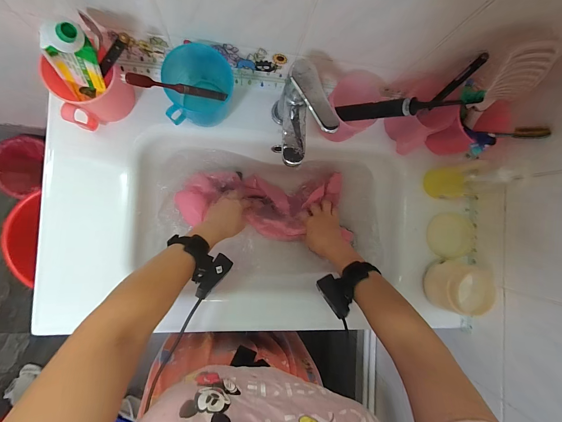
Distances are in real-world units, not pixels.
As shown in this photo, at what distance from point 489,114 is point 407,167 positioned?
152 millimetres

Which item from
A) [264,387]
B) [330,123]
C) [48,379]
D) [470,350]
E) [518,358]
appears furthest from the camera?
[470,350]

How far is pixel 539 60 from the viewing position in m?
0.35

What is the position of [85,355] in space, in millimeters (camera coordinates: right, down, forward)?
(-175, 130, 243)

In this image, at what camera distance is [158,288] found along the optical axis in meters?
0.33

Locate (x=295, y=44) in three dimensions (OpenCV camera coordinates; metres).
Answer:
(0.022, -0.251, 0.410)

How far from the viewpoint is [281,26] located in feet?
1.22

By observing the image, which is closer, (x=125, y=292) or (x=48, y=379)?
(x=48, y=379)

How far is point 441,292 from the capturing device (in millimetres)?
497

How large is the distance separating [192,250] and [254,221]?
187 millimetres

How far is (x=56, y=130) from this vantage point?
0.44m

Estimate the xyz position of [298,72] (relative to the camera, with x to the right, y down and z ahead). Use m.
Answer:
(0.024, -0.186, 0.364)

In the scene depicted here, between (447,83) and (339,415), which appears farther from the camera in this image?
(447,83)

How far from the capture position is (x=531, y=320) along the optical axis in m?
0.44

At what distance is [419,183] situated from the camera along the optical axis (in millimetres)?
539

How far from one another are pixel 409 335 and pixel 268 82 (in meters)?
0.47

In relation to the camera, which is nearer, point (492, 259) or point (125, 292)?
point (125, 292)

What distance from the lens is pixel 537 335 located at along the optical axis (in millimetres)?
427

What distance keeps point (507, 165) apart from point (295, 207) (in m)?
0.36

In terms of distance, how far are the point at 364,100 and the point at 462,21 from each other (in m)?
0.17

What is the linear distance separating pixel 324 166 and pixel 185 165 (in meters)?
0.29

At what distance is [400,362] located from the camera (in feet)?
1.15

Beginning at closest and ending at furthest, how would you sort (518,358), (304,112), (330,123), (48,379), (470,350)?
(48,379)
(330,123)
(304,112)
(518,358)
(470,350)
